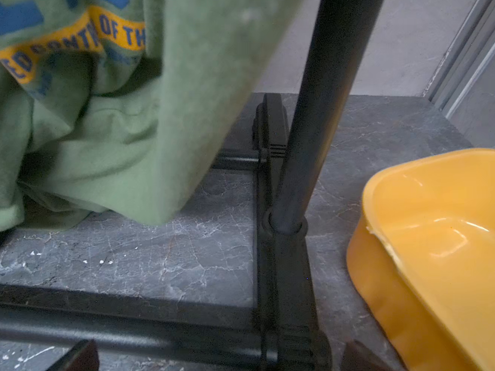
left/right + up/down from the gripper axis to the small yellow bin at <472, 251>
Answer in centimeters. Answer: Go 20.5 cm right and 3.5 cm down.
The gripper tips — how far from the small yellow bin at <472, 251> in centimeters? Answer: It measures 23.5 cm.
